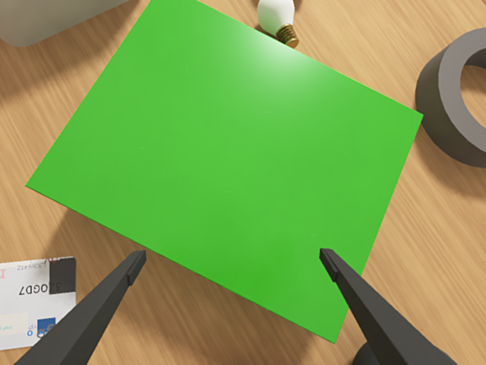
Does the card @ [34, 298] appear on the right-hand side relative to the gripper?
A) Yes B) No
B
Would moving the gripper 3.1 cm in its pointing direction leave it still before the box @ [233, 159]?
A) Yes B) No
A
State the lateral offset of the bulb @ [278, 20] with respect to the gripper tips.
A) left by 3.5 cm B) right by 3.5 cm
B
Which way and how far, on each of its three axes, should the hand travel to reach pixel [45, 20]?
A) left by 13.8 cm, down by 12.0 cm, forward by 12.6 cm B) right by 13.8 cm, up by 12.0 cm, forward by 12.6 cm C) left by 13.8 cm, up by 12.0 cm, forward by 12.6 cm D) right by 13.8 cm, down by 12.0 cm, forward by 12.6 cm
C
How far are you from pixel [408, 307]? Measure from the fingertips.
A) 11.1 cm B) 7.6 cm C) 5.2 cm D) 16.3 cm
D
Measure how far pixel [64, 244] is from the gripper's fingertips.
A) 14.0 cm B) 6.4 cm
A
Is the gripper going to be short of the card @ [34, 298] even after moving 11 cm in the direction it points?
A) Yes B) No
B
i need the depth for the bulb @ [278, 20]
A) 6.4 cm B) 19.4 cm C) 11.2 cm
B
